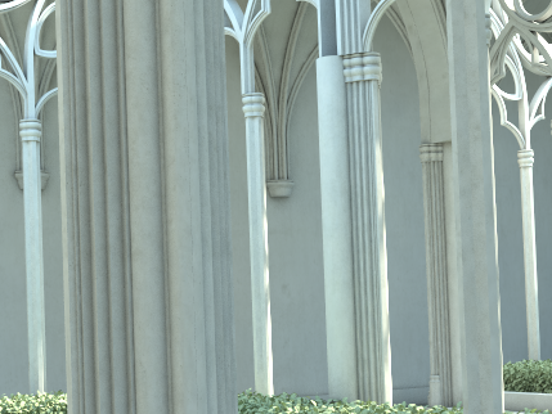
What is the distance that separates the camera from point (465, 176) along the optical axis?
5212 mm

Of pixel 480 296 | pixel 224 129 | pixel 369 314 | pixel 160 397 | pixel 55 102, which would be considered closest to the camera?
pixel 160 397

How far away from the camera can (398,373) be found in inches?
831

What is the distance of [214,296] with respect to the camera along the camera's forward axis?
427 cm

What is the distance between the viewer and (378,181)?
10496 millimetres

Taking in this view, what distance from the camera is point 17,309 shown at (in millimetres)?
17108

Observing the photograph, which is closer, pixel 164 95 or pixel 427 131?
pixel 164 95

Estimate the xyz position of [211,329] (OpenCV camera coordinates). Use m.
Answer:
(-0.24, 0.45, 4.18)

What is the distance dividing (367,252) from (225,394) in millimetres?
6210

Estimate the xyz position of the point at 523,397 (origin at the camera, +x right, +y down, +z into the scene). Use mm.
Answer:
(3217, 2503, 15060)

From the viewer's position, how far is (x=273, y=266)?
1982 cm

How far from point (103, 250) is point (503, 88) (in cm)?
2006

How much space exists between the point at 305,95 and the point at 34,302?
892 centimetres

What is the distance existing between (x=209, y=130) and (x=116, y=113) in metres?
0.39

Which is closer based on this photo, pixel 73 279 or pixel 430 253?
pixel 73 279

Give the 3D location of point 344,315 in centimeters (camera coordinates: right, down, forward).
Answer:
(62, 99, 1040)

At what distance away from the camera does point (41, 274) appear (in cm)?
1299

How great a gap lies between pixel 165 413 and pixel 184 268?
52 centimetres

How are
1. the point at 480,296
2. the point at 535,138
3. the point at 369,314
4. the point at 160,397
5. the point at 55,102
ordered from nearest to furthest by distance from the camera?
the point at 160,397 → the point at 480,296 → the point at 369,314 → the point at 55,102 → the point at 535,138

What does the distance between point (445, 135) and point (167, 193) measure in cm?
1243

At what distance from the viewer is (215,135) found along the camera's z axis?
4383mm

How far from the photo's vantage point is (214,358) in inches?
165

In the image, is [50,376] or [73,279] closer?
[73,279]
